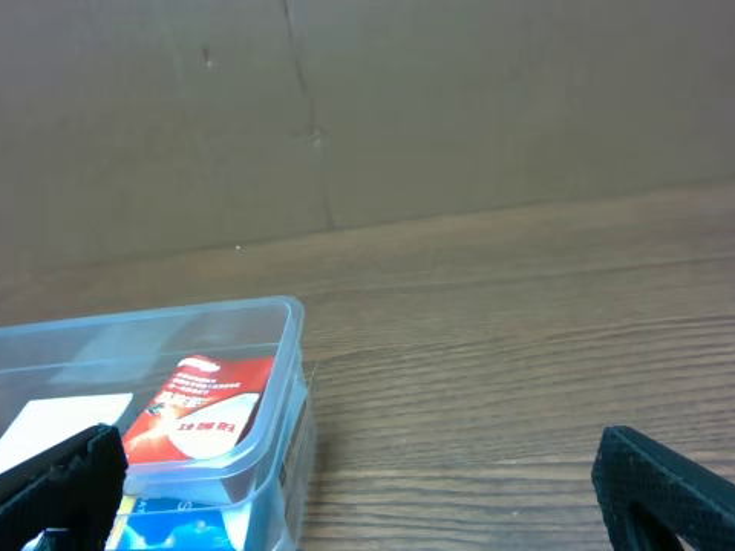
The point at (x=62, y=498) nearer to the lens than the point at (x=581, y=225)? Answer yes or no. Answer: yes
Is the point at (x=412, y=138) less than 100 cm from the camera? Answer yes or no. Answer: yes
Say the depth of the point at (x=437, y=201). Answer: 61.5 cm
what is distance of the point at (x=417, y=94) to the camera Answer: 55.5 cm
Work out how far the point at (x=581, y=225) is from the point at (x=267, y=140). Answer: 36.8 cm
